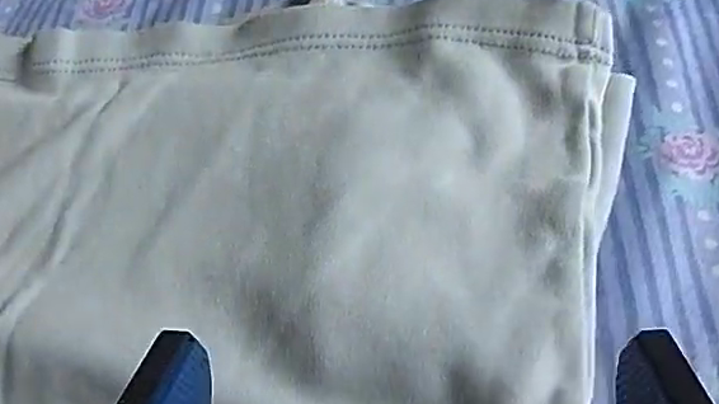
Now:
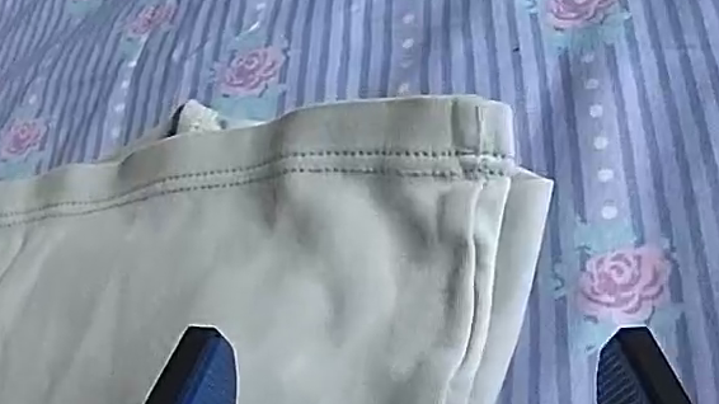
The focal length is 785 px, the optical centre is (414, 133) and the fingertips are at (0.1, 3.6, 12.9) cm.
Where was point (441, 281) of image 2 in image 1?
[561, 132]
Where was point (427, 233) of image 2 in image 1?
[551, 96]
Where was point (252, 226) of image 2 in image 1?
[394, 78]
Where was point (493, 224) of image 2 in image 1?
[598, 98]
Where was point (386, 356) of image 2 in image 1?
[522, 179]
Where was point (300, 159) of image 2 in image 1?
[444, 29]
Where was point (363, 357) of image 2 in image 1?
[503, 179]
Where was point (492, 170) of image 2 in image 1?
[599, 60]
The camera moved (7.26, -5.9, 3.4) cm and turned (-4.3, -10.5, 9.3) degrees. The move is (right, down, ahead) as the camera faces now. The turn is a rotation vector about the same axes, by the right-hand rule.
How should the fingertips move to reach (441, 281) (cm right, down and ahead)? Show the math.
In image 1: (561, 132)
Lens distortion: small
Corrected for the turn = (561, 132) rotated by (4.3, 10.5, -9.3) degrees = (710, 34)
Parallax in x = 710 − 441 = 269 px
Pixels from centre = 710 − 414 = 296 px
Depth = (focal length × move right − pixels from centre × move ahead) ÷ parallax = (785 × 7.26 − 296 × 3.4) ÷ 269 = (5699.1 − 1006.4) ÷ 269 = 4692.7 ÷ 269 = 17.4 cm
Right of the camera = (x − centre x) × depth ÷ focal length = (441 − 414) × 17.4 ÷ 785 = 0.6 cm
Down from the camera = (y − centre y) × depth ÷ focal length = (281 − 133) × 17.4 ÷ 785 = 3.3 cm
From the fingertips = (right, down, depth) − fingertips = (0.6, 3.3, 17.4) − (0.1, 3.6, 12.9) = (0.5, -0.3, 4.5) cm
Between the fingers? no
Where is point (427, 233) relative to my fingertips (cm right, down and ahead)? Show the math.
In image 1: (551, 96)
Lens distortion: small
Corrected for the turn = (551, 96) rotated by (4.3, 10.5, -9.3) degrees = (694, -2)
Parallax in x = 694 − 427 = 267 px
Pixels from centre = 694 − 414 = 280 px
Depth = (focal length × move right − pixels from centre × move ahead) ÷ parallax = (785 × 7.26 − 280 × 3.4) ÷ 267 = (5699.1 − 952) ÷ 267 = 4747.1 ÷ 267 = 17.8 cm
Right of the camera = (x − centre x) × depth ÷ focal length = (427 − 414) × 17.8 ÷ 785 = 0.3 cm
Down from the camera = (y − centre y) × depth ÷ focal length = (233 − 133) × 17.8 ÷ 785 = 2.3 cm
From the fingertips = (right, down, depth) − fingertips = (0.3, 2.3, 17.8) − (0.1, 3.6, 12.9) = (0.2, -1.3, 4.9) cm
Between the fingers? no
